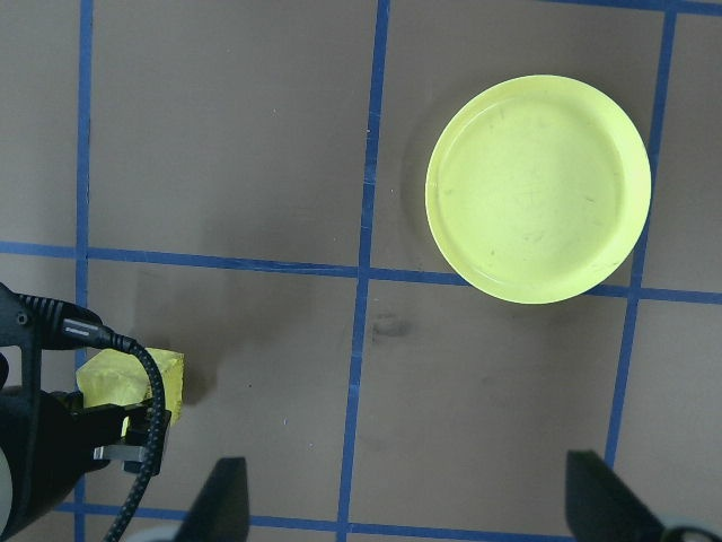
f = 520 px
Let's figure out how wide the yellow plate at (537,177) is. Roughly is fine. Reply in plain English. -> For the yellow plate at (537,177), the width is 19 centimetres.
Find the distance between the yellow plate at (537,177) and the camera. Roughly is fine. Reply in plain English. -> Along the camera's viewing axis, the yellow plate at (537,177) is 44 centimetres out.
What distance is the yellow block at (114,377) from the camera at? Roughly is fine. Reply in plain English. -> From the viewpoint of this photo, the yellow block at (114,377) is 38 centimetres away.
